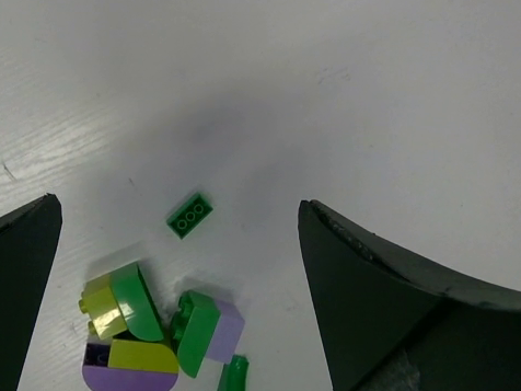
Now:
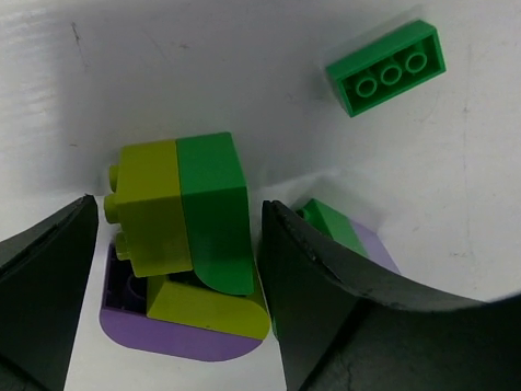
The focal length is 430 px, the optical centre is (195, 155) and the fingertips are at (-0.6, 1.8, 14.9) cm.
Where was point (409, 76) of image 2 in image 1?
[200, 215]
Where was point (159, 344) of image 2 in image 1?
[119, 388]
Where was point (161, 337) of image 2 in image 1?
[119, 382]
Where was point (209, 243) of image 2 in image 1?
[132, 310]
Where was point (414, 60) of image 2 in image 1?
[197, 208]
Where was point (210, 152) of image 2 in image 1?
[124, 270]
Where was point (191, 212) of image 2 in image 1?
[118, 292]
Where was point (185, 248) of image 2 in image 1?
[120, 315]
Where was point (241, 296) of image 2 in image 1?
[157, 341]
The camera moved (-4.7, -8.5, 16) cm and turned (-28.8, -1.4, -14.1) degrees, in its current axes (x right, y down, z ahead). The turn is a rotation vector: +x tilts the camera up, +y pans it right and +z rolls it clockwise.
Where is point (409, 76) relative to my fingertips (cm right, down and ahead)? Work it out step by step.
In image 1: (200, 215)
Lens distortion: small
With the camera's turn undone = (200, 215) rotated by (28.8, 1.4, 14.1) degrees = (224, -6)
Shift in x = 224 − 409 = -185 px
Pixels from centre = 224 − 195 = 29 px
Depth = (focal length × move right − pixels from centre × move ahead) / shift = (430 × (-4.7) − 29 × 16) / (-185) = (-2021 − 464) / (-185) = -2485 / (-185) = 13.4 cm
Right of the camera = (x − centre x) × depth / focal length = (409 − 195) × 13.4 / 430 = 6.7 cm
Down from the camera = (y − centre y) × depth / focal length = (76 − 155) × 13.4 / 430 = -2.5 cm
Offset = (right, down, depth) − fingertips = (6.7, -2.5, 13.4) − (-0.6, 1.8, 14.9) = (7.3, -4.3, -1.5) cm
If I closed now, would that point be between the fingertips? no
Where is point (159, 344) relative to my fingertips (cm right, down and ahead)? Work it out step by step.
In image 1: (119, 388)
Lens distortion: small
With the camera's turn undone = (119, 388) rotated by (28.8, 1.4, 14.1) degrees = (115, 133)
Shift in y = 133 − 344 = -211 px
Pixels from centre = 133 − 155 = -22 px
Depth = (focal length × move down − pixels from centre × move ahead) / shift = (430 × (-8.5) − (-22) × 16) / (-211) = (-3655 − (-352)) / (-211) = -3303 / (-211) = 15.7 cm
Right of the camera = (x − centre x) × depth / focal length = (159 − 195) × 15.7 / 430 = -1.3 cm
Down from the camera = (y − centre y) × depth / focal length = (344 − 155) × 15.7 / 430 = 6.9 cm
Offset = (right, down, depth) − fingertips = (-1.3, 6.9, 15.7) − (-0.6, 1.8, 14.9) = (-0.7, 5.1, 0.8) cm
If I closed now, would that point be between the fingertips? no
